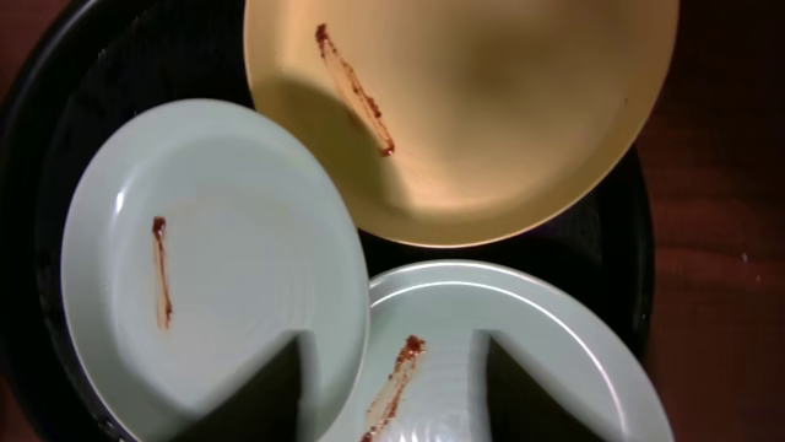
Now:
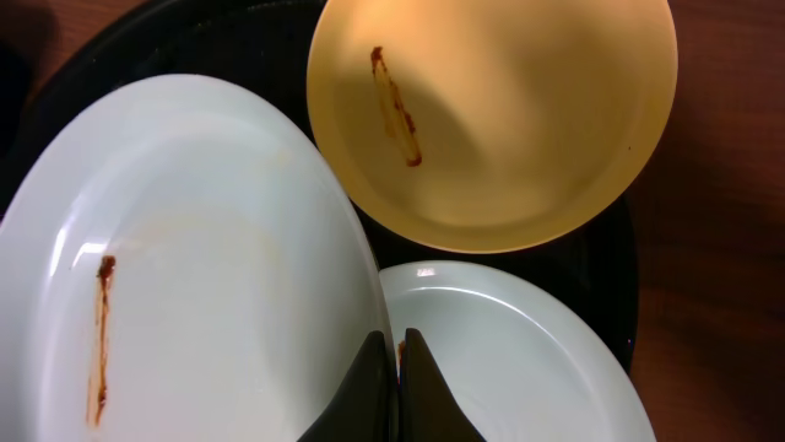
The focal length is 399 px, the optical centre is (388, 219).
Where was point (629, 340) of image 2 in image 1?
[644, 315]
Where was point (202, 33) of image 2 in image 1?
[128, 42]
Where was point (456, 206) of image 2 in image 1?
[442, 194]
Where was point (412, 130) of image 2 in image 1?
[378, 115]
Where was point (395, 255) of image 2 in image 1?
[386, 255]
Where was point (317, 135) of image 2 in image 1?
hidden
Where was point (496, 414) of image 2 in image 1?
hidden
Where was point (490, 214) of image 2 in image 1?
[479, 197]
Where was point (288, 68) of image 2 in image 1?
[230, 65]
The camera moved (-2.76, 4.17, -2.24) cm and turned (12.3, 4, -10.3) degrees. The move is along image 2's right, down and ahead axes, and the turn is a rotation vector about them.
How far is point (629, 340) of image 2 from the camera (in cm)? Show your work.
Same point in image 1: (644, 315)
Lens distortion: small
With the camera's turn undone = (644, 315) rotated by (-12.3, -4, 10.3) degrees = (597, 451)
Shift in y = 451 − 340 = 111 px
Pixels from centre = 451 − 219 = 232 px
Depth = (focal length × move down − pixels from centre × move ahead) ÷ shift = (399 × 4.17 − 232 × (-2.24)) ÷ 111 = (1663.83 − (-519.68)) ÷ 111 = 2183.51 ÷ 111 = 19.7 cm
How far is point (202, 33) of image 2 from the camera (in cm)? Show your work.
Same point in image 1: (128, 42)
Lens distortion: small
With the camera's turn undone = (128, 42) rotated by (-12.3, -4, 10.3) degrees = (138, 88)
Shift in x = 138 − 202 = -64 px
Pixels from centre = 138 − 388 = -250 px
Depth = (focal length × move right − pixels from centre × move ahead) ÷ shift = (399 × (-2.76) − (-250) × (-2.24)) ÷ (-64) = (-1101.24 − 560) ÷ (-64) = -1661.24 ÷ (-64) = 26.0 cm
